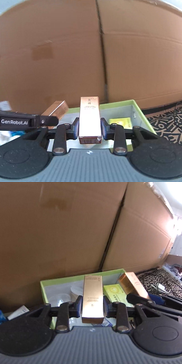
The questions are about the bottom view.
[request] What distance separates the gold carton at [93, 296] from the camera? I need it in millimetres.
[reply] Somewhere near 141 millimetres.
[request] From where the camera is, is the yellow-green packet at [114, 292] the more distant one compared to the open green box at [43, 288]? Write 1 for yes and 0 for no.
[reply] 1
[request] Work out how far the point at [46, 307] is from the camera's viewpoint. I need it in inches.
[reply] Roughly 3.5 inches.
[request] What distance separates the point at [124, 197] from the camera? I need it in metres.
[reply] 0.227 metres, roughly.
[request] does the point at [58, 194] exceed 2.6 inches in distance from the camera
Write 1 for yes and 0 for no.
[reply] 1
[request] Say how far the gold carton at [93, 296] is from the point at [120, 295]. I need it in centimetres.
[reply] I get 22.0 centimetres.
